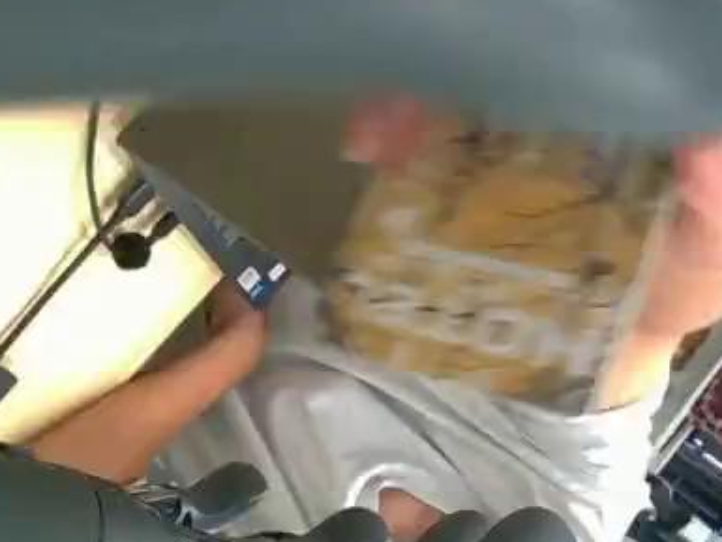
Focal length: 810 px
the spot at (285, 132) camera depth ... 42 cm
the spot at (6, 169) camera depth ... 44 cm
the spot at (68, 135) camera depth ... 46 cm
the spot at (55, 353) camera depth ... 55 cm
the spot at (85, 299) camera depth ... 54 cm
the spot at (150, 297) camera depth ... 60 cm
